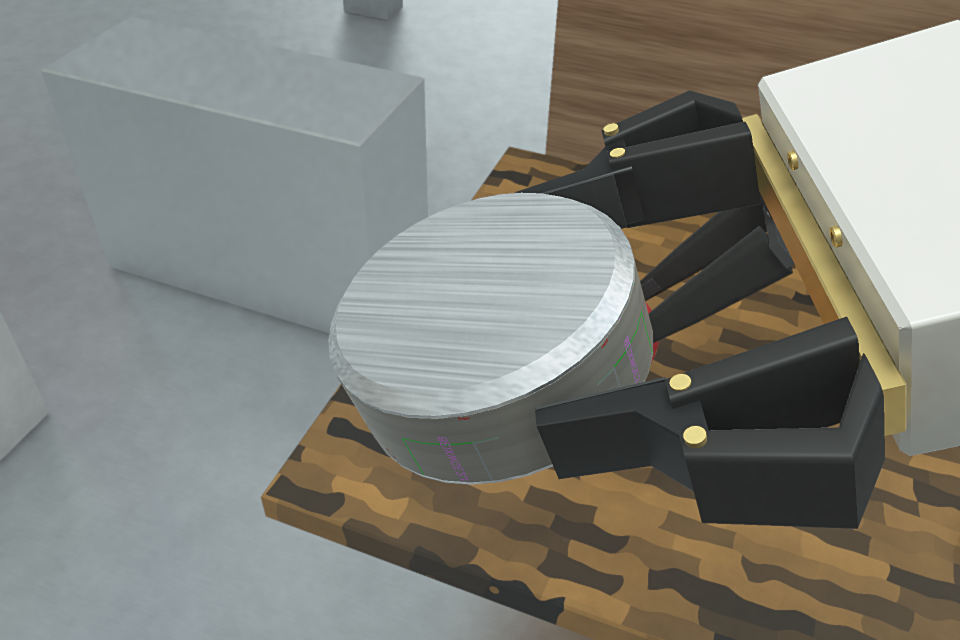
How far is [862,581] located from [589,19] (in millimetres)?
746

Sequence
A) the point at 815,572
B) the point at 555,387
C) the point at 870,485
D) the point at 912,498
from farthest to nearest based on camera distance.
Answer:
the point at 912,498 > the point at 815,572 > the point at 555,387 > the point at 870,485

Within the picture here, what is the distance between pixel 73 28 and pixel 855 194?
3.027m

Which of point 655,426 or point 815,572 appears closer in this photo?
point 655,426

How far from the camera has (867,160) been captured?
0.678ft

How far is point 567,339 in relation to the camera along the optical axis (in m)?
0.200

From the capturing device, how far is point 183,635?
1.263 metres

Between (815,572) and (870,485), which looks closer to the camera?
(870,485)

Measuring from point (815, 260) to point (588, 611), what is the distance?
1.399 ft

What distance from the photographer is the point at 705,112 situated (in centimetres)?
26.6

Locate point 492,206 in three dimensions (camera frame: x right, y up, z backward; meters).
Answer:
(0.004, 0.033, -0.250)

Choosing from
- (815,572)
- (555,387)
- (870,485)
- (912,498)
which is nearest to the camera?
(870,485)

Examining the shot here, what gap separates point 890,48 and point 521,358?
13.9 centimetres

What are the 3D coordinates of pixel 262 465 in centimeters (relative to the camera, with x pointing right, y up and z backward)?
(-37.7, -25.2, -149.2)

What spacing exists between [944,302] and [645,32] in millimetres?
966

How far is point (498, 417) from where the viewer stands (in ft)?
0.655

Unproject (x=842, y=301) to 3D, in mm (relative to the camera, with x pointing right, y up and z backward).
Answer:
(82, 4, -195)

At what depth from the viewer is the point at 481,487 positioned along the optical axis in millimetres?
651

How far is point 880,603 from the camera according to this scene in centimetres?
58.7

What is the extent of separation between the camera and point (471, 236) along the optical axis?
9.54 inches

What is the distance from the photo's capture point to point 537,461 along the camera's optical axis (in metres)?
0.211

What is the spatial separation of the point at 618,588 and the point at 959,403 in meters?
0.442
